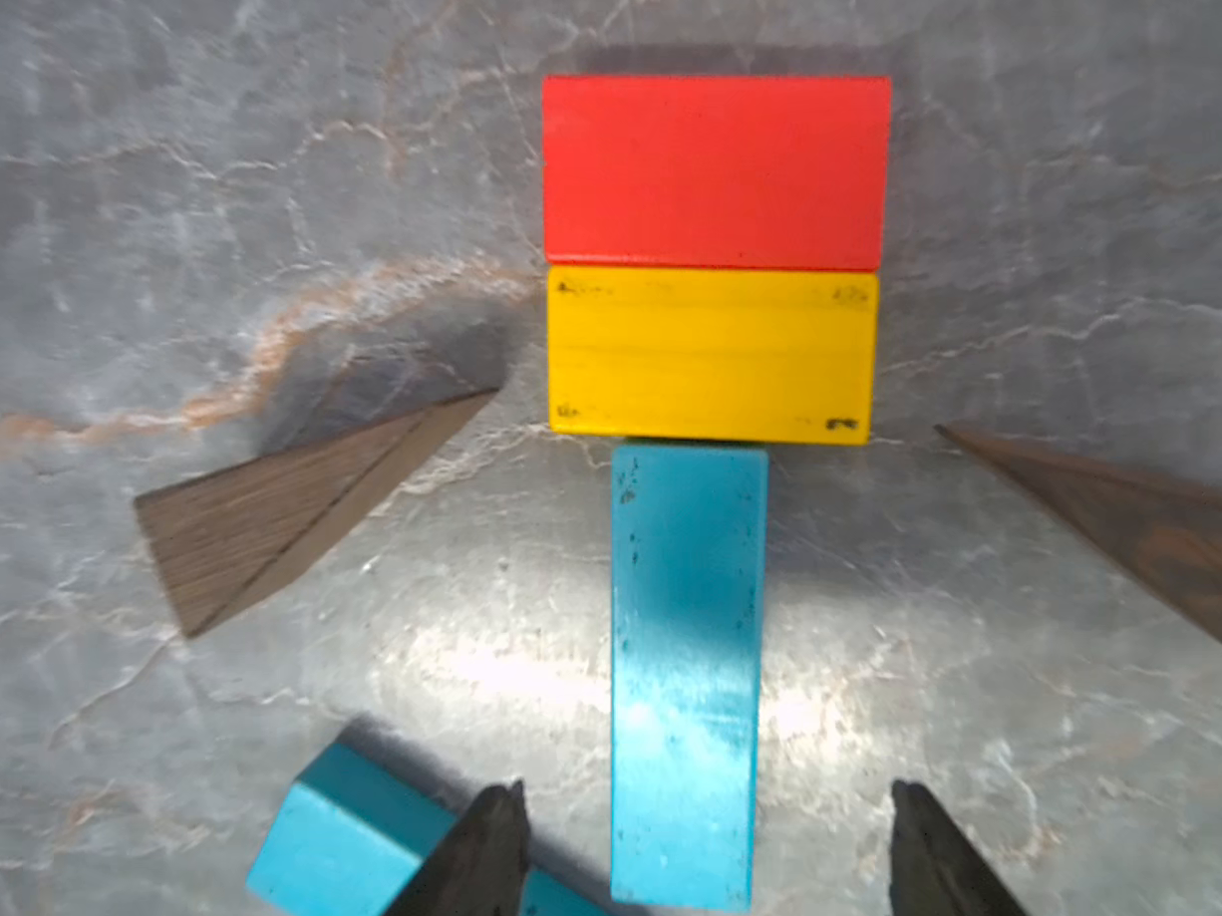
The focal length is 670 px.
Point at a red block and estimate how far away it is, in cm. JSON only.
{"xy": [695, 171], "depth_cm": 11.8}
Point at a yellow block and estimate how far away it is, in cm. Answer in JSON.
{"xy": [682, 354], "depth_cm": 12.2}
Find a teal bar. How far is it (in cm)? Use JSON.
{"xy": [688, 495], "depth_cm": 12.4}
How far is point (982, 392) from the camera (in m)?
0.13
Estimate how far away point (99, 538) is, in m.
0.15
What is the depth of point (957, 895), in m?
0.07
